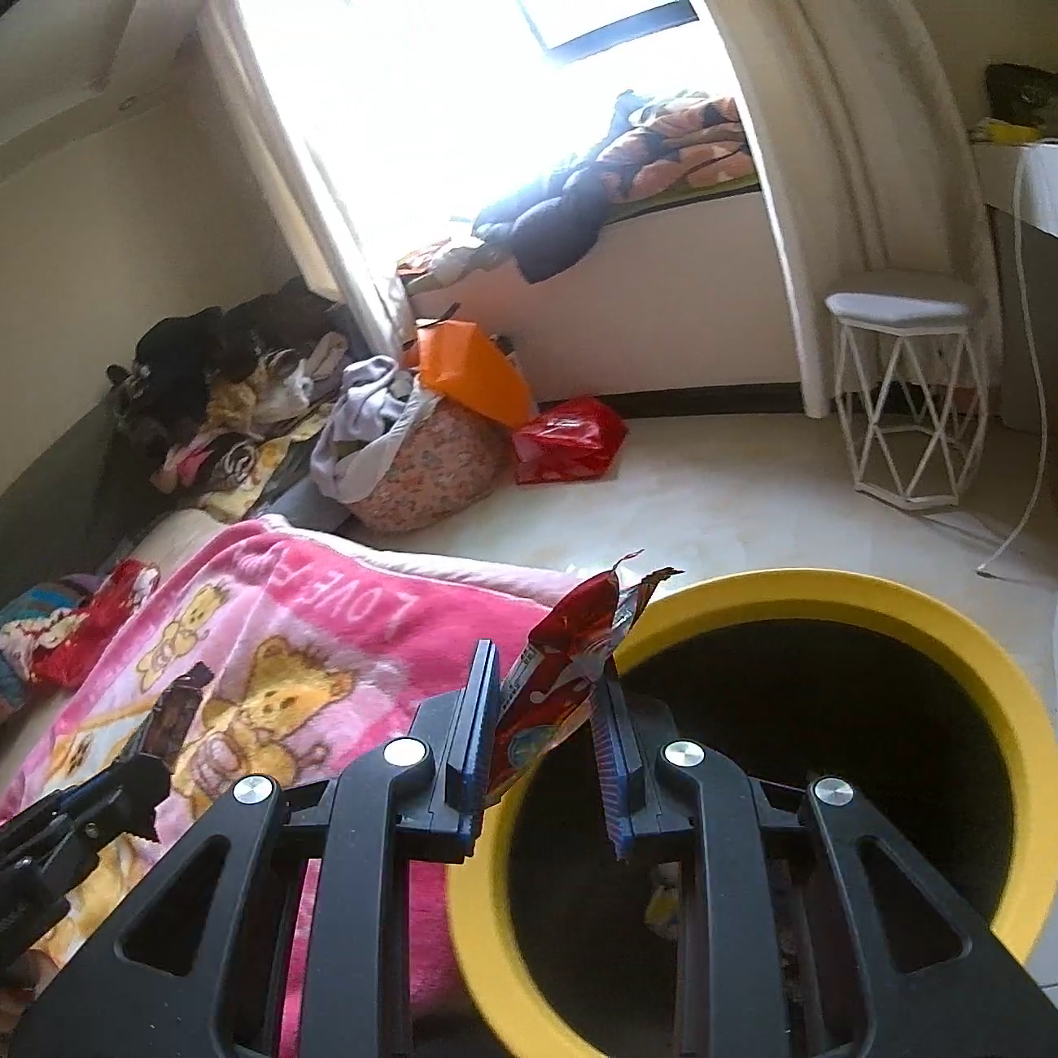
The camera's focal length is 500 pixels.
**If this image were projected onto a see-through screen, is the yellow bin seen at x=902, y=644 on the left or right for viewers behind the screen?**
left

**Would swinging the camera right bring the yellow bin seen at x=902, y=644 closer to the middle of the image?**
yes

